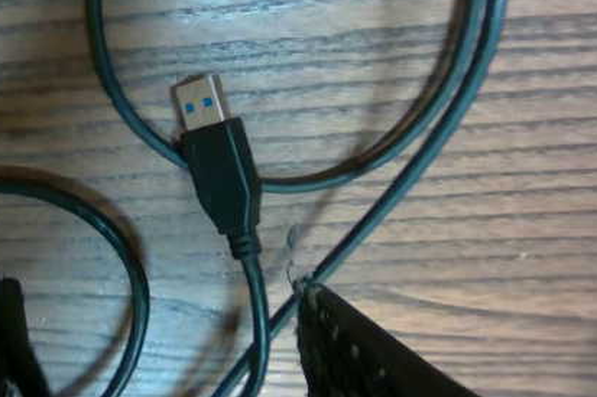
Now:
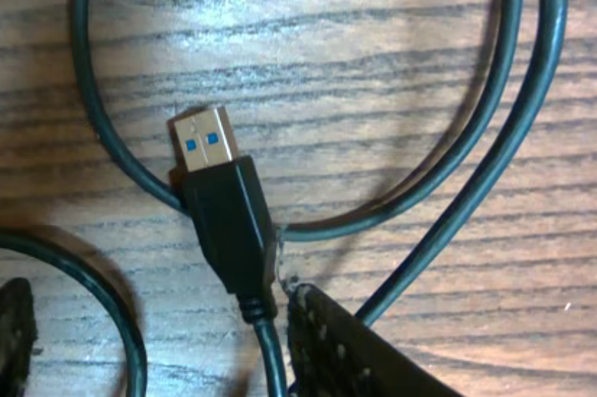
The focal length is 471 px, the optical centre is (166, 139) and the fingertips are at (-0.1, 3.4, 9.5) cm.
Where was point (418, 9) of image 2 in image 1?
out of view
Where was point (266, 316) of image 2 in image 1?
[252, 253]
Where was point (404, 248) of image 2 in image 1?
[372, 202]
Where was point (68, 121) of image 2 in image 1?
[84, 88]
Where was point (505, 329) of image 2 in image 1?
[465, 275]
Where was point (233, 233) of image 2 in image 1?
[224, 184]
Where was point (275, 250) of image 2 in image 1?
[261, 200]
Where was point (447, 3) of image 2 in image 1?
out of view
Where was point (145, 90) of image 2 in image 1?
[150, 60]
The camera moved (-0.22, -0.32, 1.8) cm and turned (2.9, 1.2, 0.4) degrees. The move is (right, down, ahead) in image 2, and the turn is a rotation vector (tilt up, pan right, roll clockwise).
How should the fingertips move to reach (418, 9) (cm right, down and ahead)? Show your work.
In image 1: out of view, so can't triangulate
Depth by eye ~ 11.3 cm
Right of the camera = (x - centre x) * depth / focal length = (418 - 166) * 11.3 / 471 = 6.0 cm
Down from the camera = (y - centre y) * depth / focal length = (9 - 139) * 11.3 / 471 = -3.1 cm
From the fingertips = (right, down, depth) - fingertips = (6.0, -3.1, 11.3) - (-0.1, 3.4, 9.5) = (6.1, -6.5, 1.8) cm
Between the fingers? no
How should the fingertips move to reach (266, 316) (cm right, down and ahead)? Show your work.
In image 1: (252, 253)
Lens distortion: small
With the camera's turn undone = (252, 253) rotated by (-2.9, -1.2, -0.4) degrees = (244, 278)
Parallax in y = 278 - 316 = -38 px
Pixels from centre = 278 - 139 = 139 px
Depth = (focal length * move down - pixels from centre * move ahead) / parallax = (471 * (-0.32) - 139 * 1.8) / (-38) = (-150.72 - 250.2) / (-38) = -400.92 / (-38) = 10.6 cm
Right of the camera = (x - centre x) * depth / focal length = (266 - 166) * 10.6 / 471 = 2.3 cm
Down from the camera = (y - centre y) * depth / focal length = (316 - 139) * 10.6 / 471 = 4.0 cm
From the fingertips = (right, down, depth) - fingertips = (2.3, 4.0, 10.6) - (-0.1, 3.4, 9.5) = (2.4, 0.6, 1.1) cm
Between the fingers? maybe
